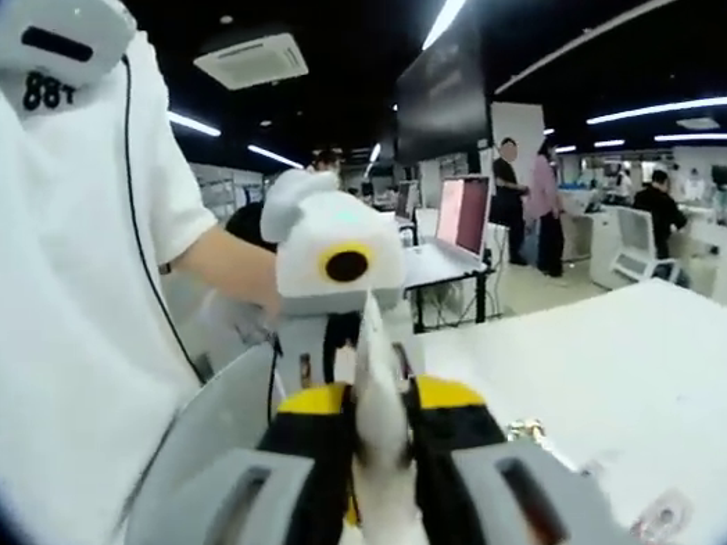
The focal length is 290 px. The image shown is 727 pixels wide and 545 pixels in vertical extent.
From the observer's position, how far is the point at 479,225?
715mm

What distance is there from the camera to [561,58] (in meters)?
2.27

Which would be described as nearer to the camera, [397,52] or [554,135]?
[397,52]

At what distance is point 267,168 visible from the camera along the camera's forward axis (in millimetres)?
5091

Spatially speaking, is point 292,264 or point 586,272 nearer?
point 292,264

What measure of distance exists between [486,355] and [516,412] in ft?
0.61

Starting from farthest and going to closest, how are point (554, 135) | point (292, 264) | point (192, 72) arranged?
point (554, 135)
point (192, 72)
point (292, 264)

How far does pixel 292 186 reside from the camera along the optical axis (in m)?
0.16

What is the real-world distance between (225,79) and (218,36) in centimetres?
68.7

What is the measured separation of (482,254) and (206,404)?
0.67 m

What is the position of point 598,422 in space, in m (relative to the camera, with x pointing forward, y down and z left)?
(0.291, 0.243, -0.352)

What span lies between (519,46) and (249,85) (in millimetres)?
3176

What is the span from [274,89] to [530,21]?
3.25 m

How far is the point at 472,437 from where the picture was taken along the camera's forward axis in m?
0.07

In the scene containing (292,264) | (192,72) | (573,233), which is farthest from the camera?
(573,233)

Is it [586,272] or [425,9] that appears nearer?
[425,9]

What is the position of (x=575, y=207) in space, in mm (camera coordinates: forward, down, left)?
(2644, -715, -2433)

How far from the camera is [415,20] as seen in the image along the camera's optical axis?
1882 millimetres

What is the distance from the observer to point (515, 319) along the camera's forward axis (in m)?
0.68

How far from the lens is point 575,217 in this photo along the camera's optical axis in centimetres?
271.0

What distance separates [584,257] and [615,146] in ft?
8.22

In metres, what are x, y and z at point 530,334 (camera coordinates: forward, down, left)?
(0.594, 0.155, -0.390)

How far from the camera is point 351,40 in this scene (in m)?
2.26
